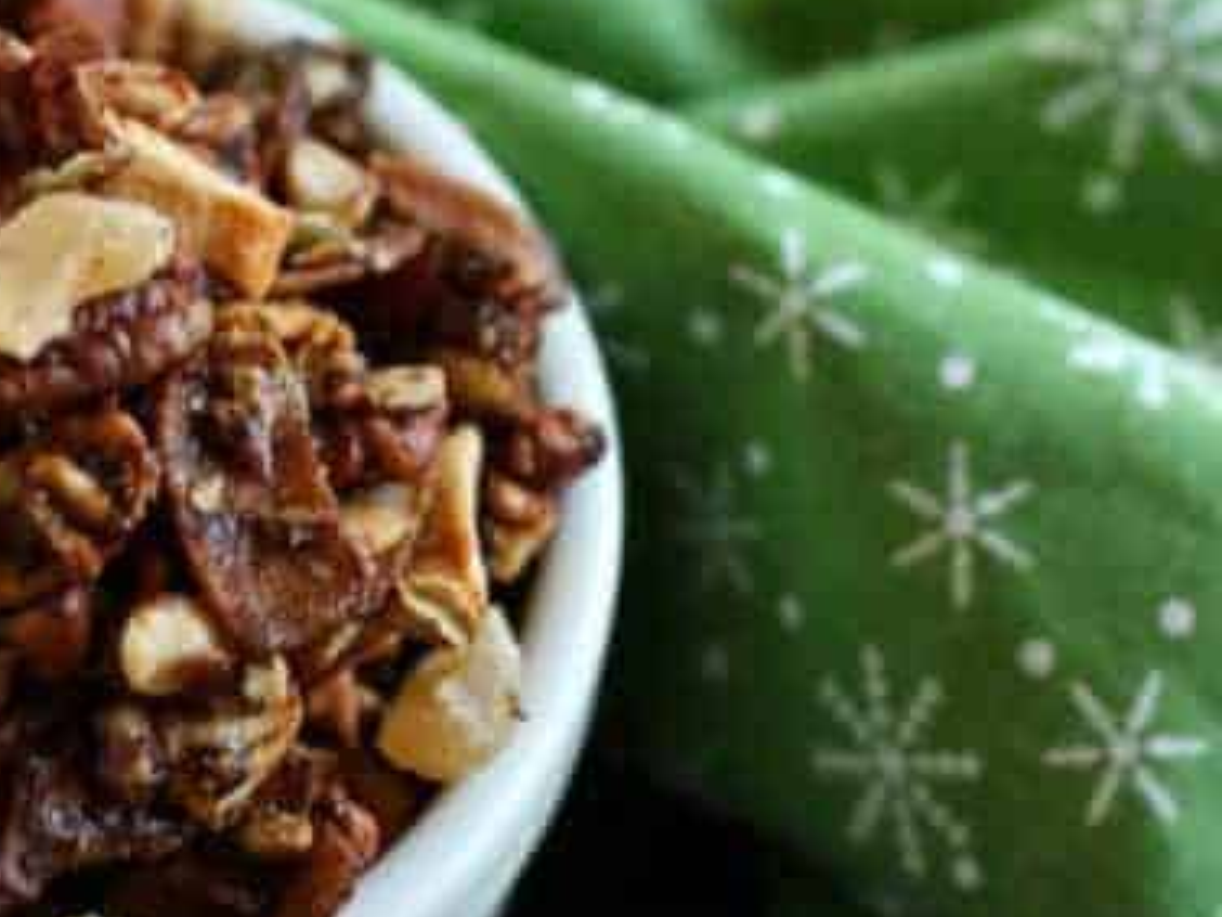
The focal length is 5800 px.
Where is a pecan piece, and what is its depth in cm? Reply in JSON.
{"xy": [258, 492], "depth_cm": 38.0}
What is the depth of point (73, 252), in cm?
37.5
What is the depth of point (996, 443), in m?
0.412
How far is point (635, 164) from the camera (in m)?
0.423
